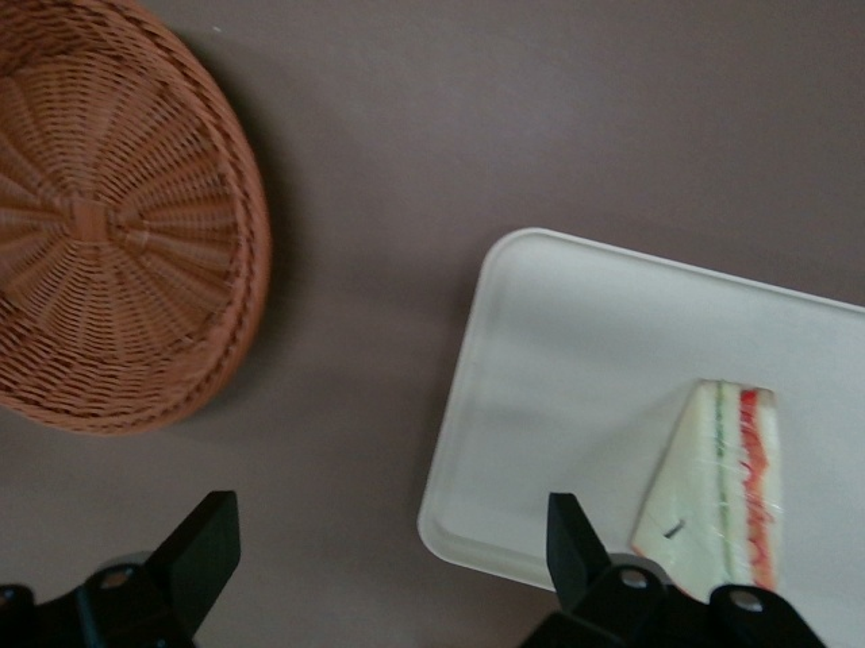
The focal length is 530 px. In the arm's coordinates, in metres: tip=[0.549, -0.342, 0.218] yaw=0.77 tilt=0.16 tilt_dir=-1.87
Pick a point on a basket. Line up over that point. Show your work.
Basket: pixel (108, 230)
Spot straight below the gripper: (459, 331)
Offset right in the picture ~ -0.247 m
Offset up in the picture ~ 0.073 m
Picture right, in the arm's axes = (cos(yaw), sin(yaw)) = (cos(0.77), sin(0.77)) = (0.718, 0.696)
Picture up, in the arm's axes = (-sin(yaw), cos(yaw)) = (-0.696, 0.718)
Move = offset right * picture right + offset up * picture up = -0.247 * (0.718, 0.696) + 0.073 * (-0.696, 0.718) = (-0.228, -0.119) m
Target = tip + move = (0.549, -0.342) + (-0.228, -0.119) = (0.321, -0.461) m
Distance to move = sqrt((-0.228)**2 + (-0.119)**2) = 0.257 m
Lined up before moving (within 0.02 m)? 0.257 >= 0.02, so no
